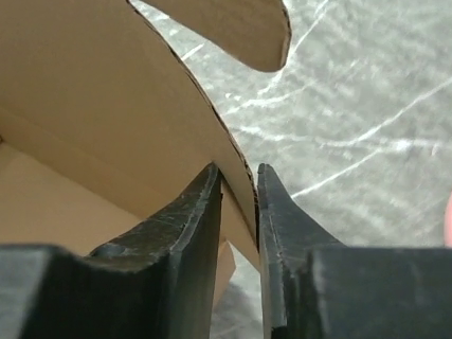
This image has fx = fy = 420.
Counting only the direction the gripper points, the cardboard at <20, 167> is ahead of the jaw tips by 118 millimetres.
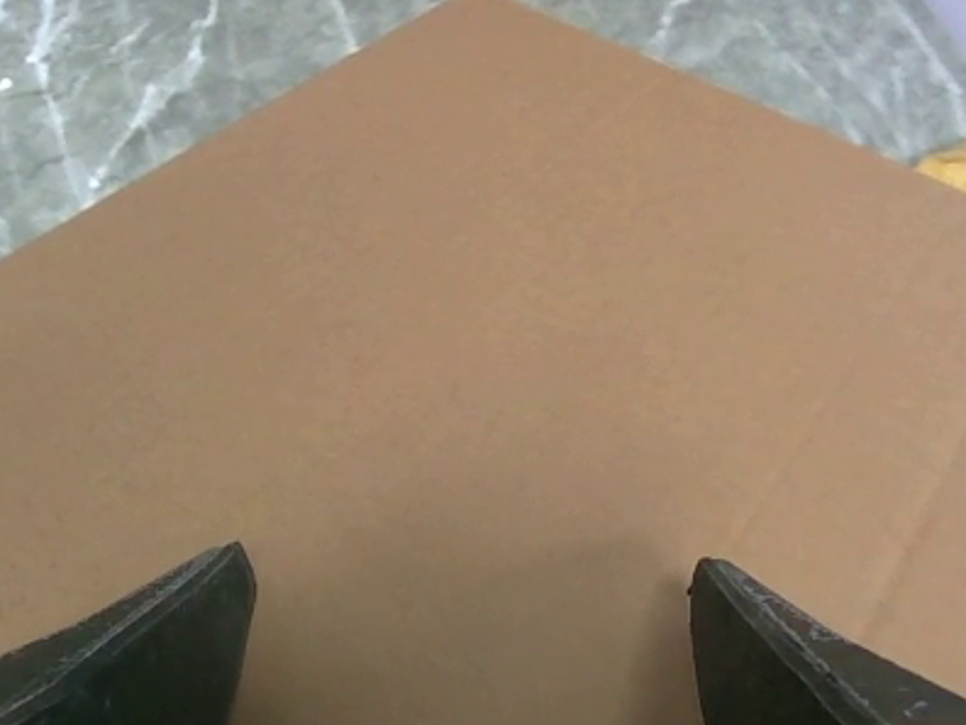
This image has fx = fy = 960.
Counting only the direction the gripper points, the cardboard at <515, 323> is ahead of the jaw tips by 70 millimetres.
